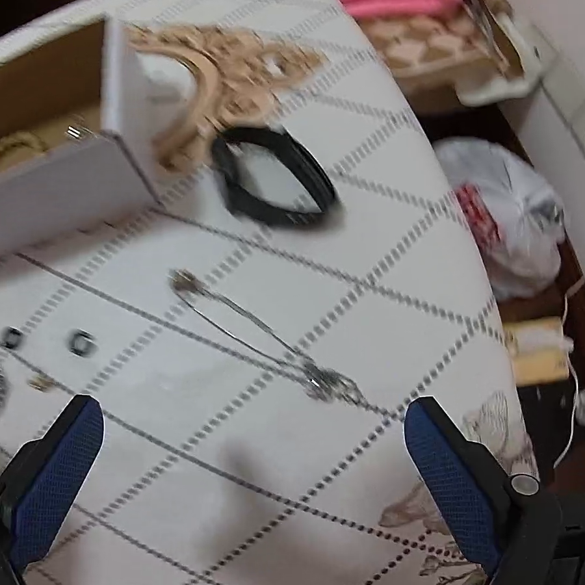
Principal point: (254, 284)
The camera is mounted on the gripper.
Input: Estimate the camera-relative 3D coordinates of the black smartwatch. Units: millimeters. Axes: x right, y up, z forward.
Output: (-7, 46, 206)
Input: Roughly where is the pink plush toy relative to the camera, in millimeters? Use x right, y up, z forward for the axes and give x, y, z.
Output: (200, 527, 574)
